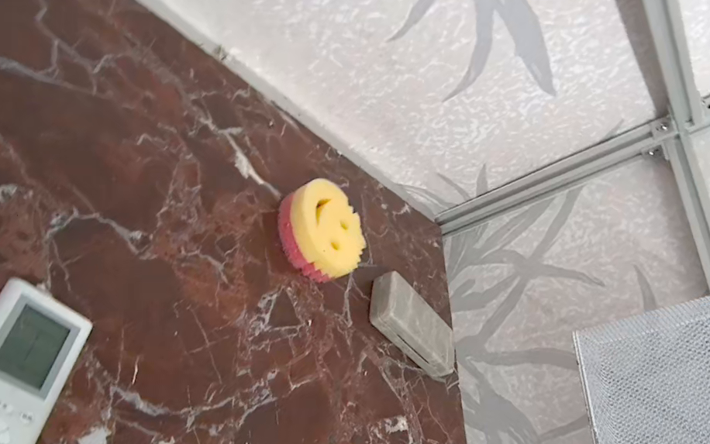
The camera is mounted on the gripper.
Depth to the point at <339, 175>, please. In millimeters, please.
695 mm.

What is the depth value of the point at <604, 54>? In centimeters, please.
68 cm.

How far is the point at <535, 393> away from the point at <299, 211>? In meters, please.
0.47 m.

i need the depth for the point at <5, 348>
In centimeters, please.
30 cm.

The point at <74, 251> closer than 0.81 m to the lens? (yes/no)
Yes.

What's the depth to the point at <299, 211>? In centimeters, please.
55 cm.

